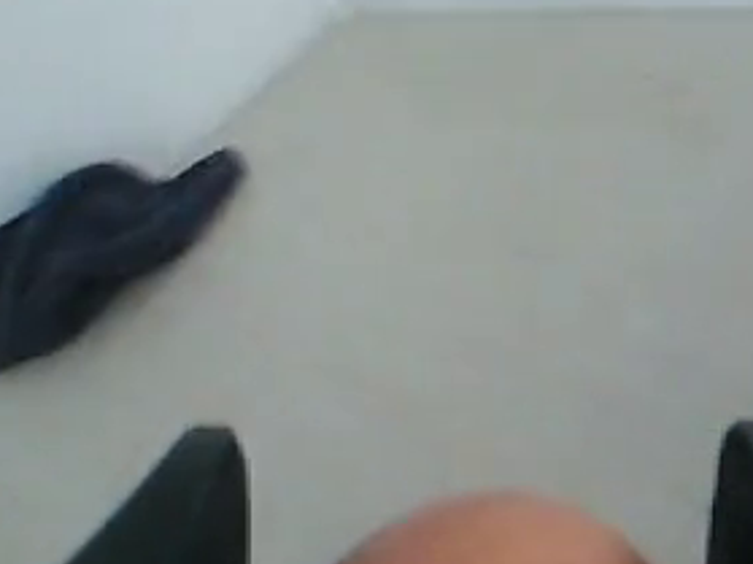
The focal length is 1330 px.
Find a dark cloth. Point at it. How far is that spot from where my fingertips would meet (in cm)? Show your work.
Where the fingertips would meet: pixel (484, 520), depth ~ 12.0 cm
Dark cloth: pixel (76, 255), depth ~ 76.7 cm
Forward = object depth - fingertip depth = 76.7 - 12.0 = 64.7 cm
Right of the fingertips ~ -23.7 cm
Down from the fingertips ~ 1.9 cm
Total distance = sqrt(forward**2 + right**2 + down**2) = sqrt(64.7**2 + (-23.7)**2 + 1.9**2) = 68.9 cm
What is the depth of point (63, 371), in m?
0.76
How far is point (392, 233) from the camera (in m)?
0.70
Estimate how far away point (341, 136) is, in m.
0.84
